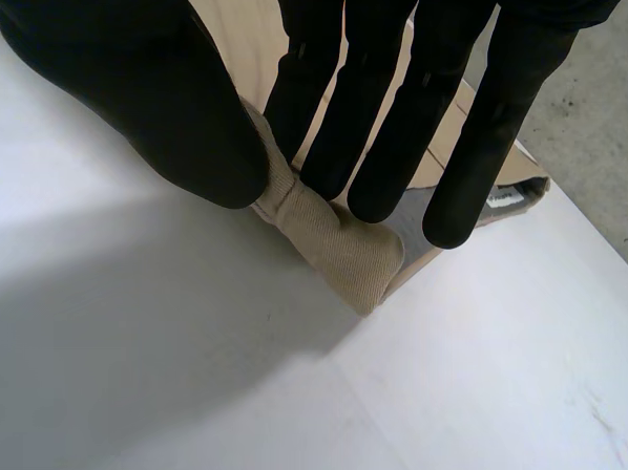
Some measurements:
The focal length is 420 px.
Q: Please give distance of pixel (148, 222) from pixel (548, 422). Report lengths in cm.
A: About 22 cm
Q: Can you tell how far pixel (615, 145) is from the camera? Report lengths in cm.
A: About 53 cm
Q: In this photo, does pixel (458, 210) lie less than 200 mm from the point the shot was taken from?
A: Yes
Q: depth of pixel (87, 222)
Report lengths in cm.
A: About 14 cm
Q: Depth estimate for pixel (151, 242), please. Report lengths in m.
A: About 0.15 m
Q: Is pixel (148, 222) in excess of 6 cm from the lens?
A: Yes
